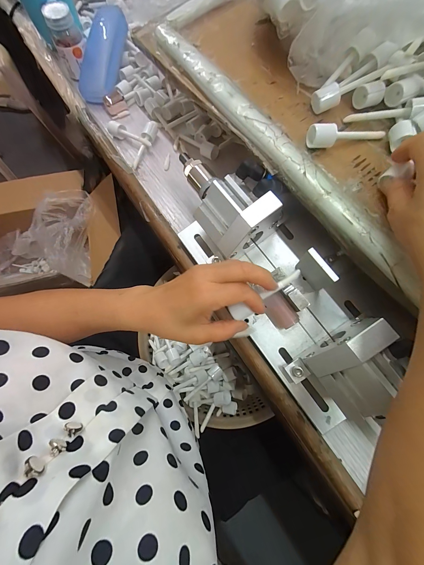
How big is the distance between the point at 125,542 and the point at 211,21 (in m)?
0.52

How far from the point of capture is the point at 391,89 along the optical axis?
241mm

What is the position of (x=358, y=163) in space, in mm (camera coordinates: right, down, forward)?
(144, -117, 241)

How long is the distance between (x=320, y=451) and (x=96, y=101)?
0.58 metres

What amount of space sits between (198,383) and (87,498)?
27.3 cm

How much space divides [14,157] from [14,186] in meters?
0.84

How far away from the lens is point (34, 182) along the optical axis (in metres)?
0.89

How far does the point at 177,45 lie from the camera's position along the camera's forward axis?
0.934ft

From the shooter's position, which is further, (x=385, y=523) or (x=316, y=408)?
(x=316, y=408)

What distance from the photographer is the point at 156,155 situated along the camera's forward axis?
1.260ft

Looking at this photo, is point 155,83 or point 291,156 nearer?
point 291,156

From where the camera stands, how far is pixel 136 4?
0.41 meters

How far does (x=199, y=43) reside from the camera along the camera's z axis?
30.7 cm

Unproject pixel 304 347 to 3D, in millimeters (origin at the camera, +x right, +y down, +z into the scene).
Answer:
(102, 72, 270)

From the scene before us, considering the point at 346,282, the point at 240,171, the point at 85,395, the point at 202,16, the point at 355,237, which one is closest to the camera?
the point at 85,395

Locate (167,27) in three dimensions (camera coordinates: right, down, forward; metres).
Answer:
(-0.054, -0.312, 0.299)

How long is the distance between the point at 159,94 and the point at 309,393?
48.1 centimetres

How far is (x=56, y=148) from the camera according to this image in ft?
4.62

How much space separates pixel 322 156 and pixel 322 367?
0.21m

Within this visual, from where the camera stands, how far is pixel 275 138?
0.783 ft

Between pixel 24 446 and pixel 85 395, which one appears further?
pixel 85 395

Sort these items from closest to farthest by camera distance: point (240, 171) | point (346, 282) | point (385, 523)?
point (385, 523), point (240, 171), point (346, 282)

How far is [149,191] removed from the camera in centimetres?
36.4
